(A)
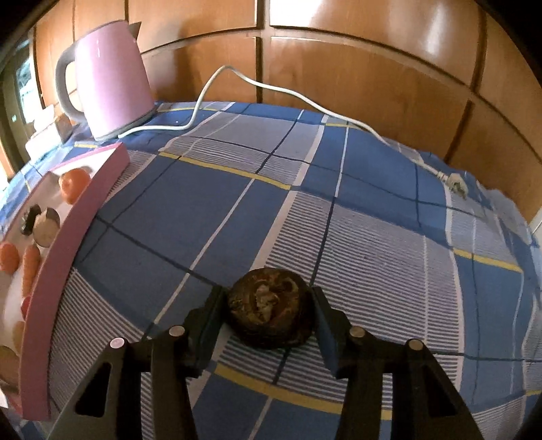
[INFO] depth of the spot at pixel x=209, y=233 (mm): 153
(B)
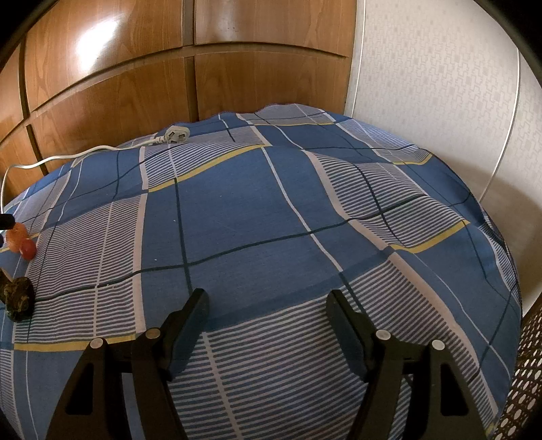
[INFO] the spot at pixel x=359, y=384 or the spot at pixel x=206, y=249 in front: spot at pixel x=359, y=384
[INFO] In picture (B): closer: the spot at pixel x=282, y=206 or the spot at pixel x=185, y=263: spot at pixel x=185, y=263
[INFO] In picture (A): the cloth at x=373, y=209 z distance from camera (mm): 174
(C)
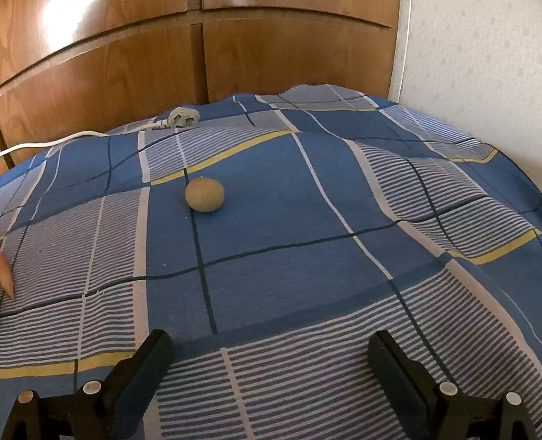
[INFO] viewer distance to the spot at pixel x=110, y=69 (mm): 311
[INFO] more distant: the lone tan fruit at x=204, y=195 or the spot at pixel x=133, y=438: lone tan fruit at x=204, y=195
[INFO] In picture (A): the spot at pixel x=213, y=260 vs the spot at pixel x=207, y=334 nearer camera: spot at pixel x=207, y=334
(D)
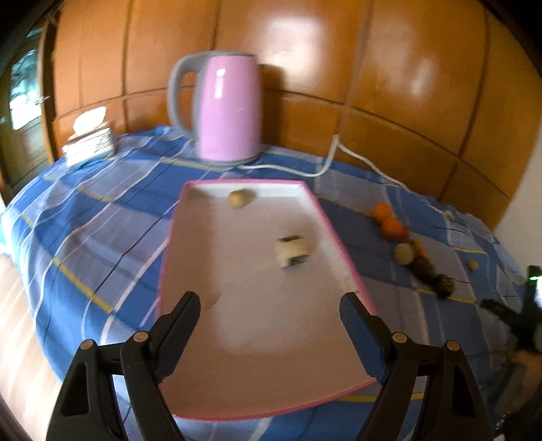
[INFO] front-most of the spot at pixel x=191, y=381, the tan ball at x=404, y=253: spot at pixel x=191, y=381
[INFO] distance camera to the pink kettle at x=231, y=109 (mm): 334
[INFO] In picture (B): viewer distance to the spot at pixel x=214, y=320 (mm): 109
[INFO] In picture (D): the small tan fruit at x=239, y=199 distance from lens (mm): 293
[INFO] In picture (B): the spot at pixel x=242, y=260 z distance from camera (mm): 140
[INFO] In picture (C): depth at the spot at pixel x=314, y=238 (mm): 161
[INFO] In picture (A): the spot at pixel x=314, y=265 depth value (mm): 139
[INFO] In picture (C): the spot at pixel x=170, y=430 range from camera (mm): 74
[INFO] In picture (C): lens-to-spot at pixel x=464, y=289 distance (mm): 113
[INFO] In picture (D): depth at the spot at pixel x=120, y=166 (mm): 402
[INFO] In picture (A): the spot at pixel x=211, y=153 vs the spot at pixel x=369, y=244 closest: spot at pixel x=369, y=244
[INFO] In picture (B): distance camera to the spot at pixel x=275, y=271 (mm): 134
